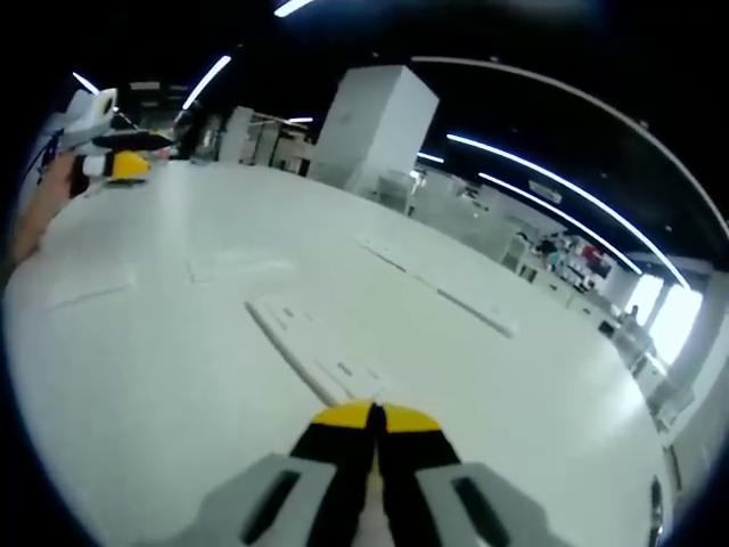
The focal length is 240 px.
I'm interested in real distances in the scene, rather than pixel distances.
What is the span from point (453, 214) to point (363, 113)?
2.044m

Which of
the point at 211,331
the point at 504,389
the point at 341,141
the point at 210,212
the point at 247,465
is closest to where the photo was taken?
the point at 247,465

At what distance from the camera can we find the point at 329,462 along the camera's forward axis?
0.210ft

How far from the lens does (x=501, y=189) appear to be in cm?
434.3

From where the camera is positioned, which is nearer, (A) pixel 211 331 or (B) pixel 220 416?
(B) pixel 220 416

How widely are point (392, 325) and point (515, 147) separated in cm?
450.1

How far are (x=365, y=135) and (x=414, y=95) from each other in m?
0.908

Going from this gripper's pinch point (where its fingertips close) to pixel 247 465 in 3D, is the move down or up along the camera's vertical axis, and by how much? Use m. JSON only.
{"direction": "down", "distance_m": 0.018}

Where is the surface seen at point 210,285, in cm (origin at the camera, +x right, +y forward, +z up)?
(-13.5, 16.5, 0.5)

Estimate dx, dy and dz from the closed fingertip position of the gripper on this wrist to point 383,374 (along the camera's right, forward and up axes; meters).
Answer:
(-0.005, 0.022, 0.002)

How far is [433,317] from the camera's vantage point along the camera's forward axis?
0.788 feet

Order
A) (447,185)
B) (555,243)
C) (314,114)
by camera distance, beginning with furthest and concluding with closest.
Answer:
1. (555,243)
2. (314,114)
3. (447,185)

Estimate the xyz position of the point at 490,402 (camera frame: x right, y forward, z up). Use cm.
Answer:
(8.7, 15.0, -8.3)

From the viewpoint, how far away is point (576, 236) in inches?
146.52

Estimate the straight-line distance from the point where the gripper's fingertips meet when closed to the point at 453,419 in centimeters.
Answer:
4.7

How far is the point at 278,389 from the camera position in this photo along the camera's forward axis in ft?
0.374

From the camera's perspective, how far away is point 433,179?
85.19 inches

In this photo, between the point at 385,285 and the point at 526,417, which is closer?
the point at 526,417

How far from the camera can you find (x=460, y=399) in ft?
0.483

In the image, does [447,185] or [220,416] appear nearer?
[220,416]

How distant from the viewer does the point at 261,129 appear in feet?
14.511

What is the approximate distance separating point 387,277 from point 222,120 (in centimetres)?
600.1

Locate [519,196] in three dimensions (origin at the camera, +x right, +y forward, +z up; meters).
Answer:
(3.148, 4.169, 2.043)

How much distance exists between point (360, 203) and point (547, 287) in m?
1.735

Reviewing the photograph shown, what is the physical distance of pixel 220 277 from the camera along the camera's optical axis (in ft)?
0.589

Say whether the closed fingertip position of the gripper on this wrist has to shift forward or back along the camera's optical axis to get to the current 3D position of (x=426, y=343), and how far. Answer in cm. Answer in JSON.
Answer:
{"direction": "forward", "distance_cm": 6.7}

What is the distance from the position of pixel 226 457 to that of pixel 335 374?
8.1cm
